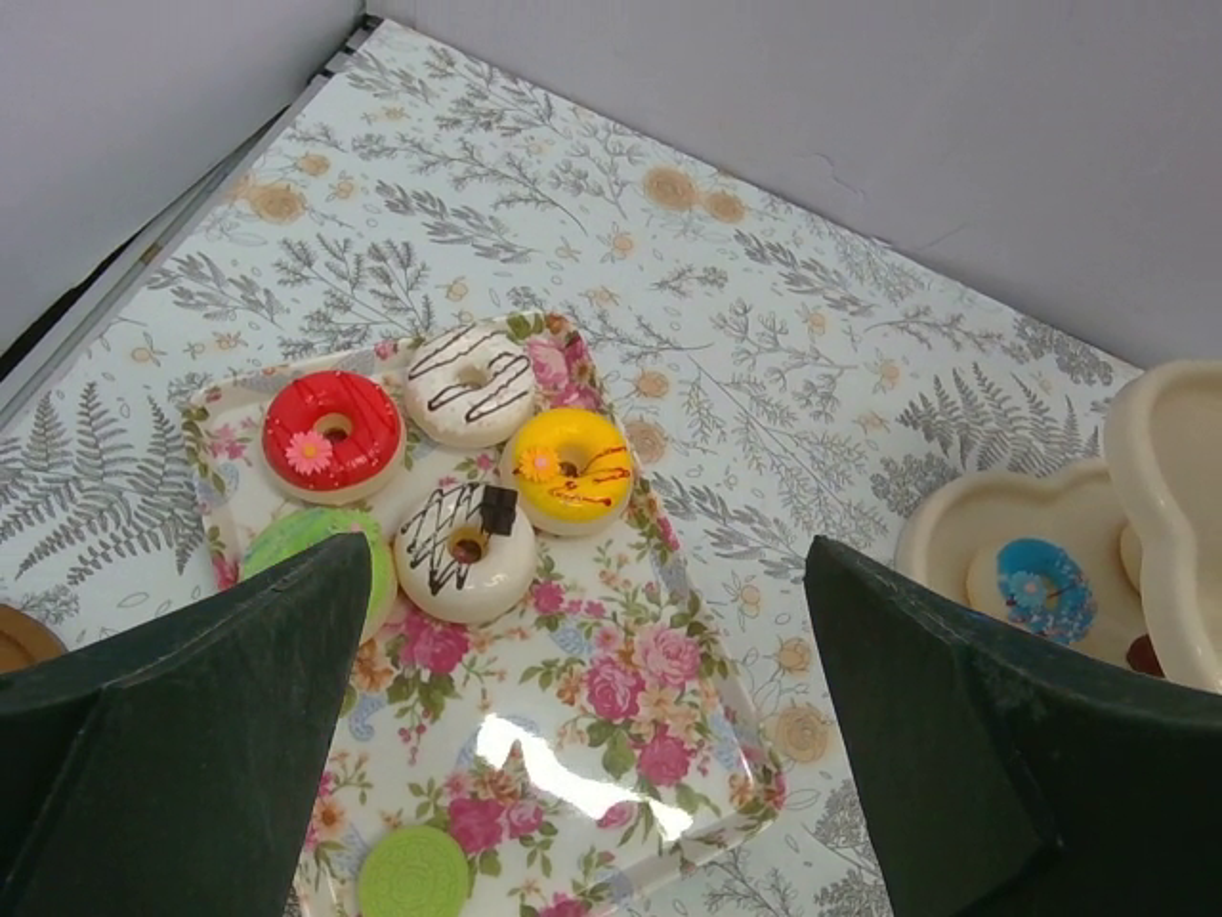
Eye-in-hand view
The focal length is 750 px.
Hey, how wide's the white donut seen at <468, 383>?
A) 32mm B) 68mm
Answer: B
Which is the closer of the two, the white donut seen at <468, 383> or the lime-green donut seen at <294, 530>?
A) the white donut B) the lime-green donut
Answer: B
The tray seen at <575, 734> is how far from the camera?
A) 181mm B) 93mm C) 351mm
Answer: C
